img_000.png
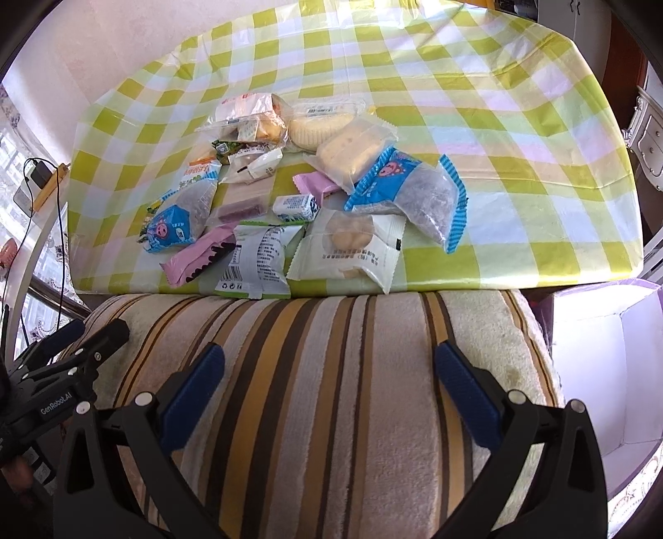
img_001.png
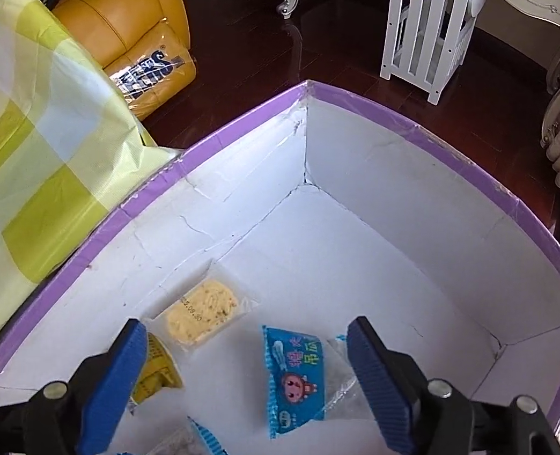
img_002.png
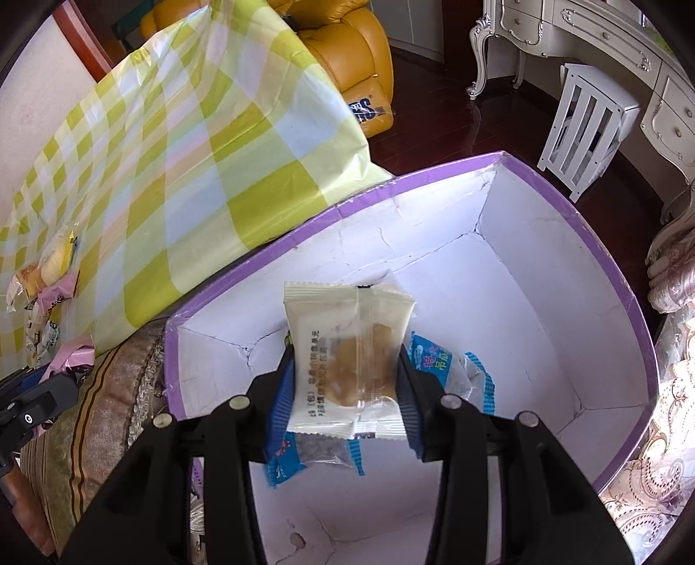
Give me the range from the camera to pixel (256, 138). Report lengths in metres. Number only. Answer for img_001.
0.206
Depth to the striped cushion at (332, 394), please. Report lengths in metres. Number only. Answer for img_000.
0.103
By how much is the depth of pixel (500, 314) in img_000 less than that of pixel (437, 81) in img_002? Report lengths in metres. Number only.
1.026
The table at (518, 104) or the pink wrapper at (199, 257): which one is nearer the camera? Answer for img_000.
pink wrapper
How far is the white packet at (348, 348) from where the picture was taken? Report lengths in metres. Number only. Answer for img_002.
0.109
